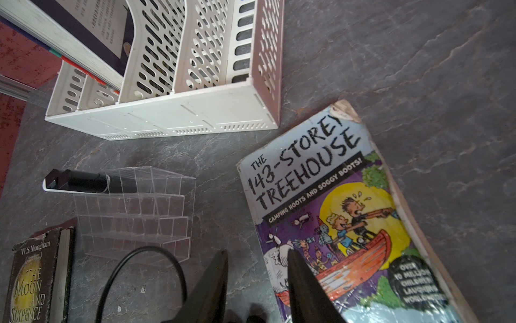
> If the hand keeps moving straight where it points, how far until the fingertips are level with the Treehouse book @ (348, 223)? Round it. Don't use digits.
five centimetres
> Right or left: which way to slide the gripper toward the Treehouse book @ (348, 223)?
right
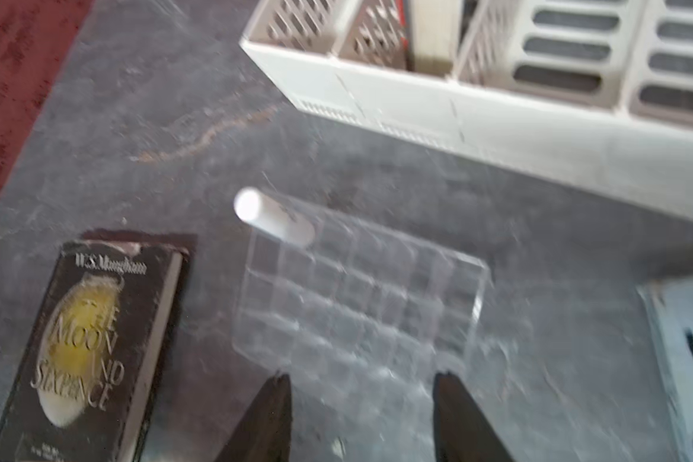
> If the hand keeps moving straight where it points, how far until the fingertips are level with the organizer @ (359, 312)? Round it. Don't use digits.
fifteen centimetres
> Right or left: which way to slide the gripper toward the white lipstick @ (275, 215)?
left
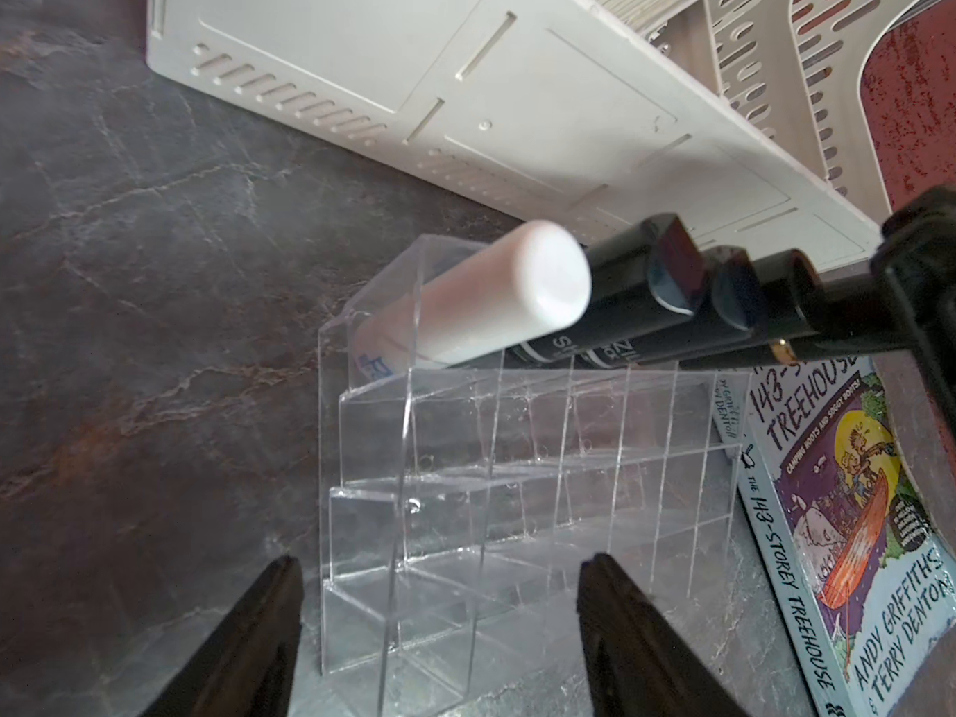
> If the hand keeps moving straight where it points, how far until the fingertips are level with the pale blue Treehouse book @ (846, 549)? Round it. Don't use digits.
twelve centimetres
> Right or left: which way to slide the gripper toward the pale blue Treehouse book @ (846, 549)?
right
